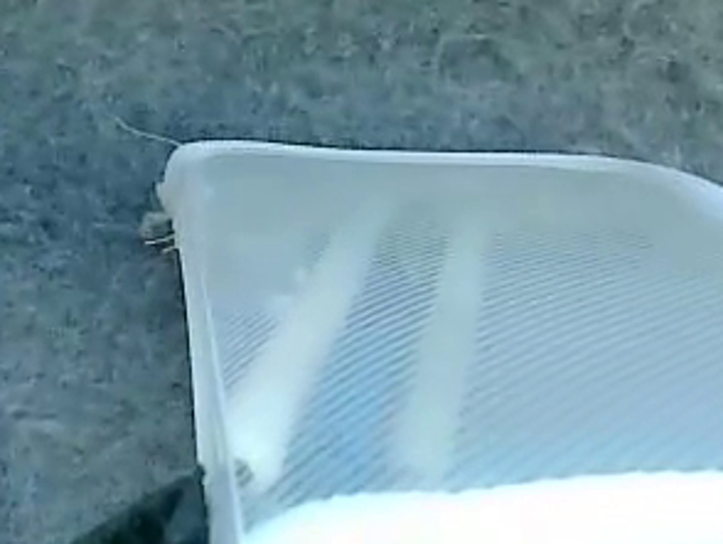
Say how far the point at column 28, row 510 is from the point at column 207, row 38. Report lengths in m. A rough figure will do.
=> 0.13 m.
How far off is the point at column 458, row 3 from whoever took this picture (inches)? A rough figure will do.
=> 12 in.
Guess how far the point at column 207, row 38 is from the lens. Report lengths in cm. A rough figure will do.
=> 30 cm.
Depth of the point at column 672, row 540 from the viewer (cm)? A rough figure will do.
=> 11 cm.
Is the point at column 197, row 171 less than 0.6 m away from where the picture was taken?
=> Yes.
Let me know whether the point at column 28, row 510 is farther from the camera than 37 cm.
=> No.
